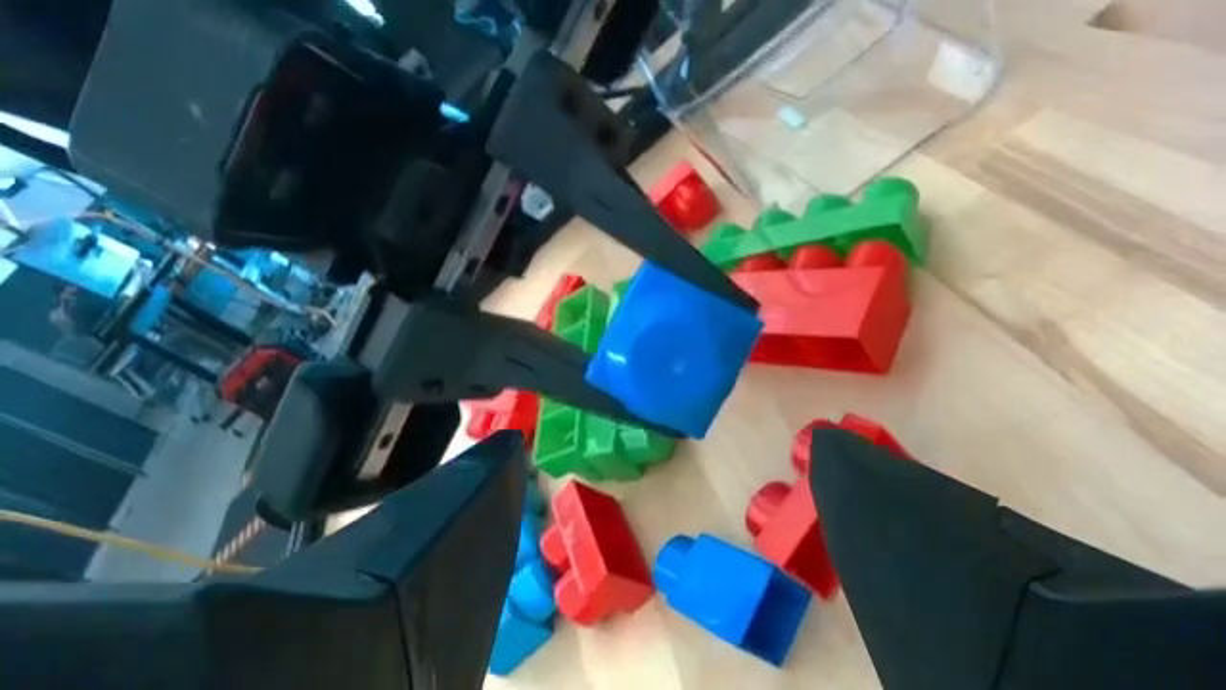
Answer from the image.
<question>Pick the larger one by real-world size: the long red block at (x=589, y=545) or the small blue block at (x=679, y=338).</question>
<answer>the long red block</answer>
<question>does moving the small blue block at (x=679, y=338) to the long red block at (x=589, y=545) mean bringing it closer to the camera or farther from the camera?</question>
<answer>farther</answer>
<question>which way does the small blue block at (x=679, y=338) move in the image to get to the long red block at (x=589, y=545), up or down?</question>
<answer>down</answer>
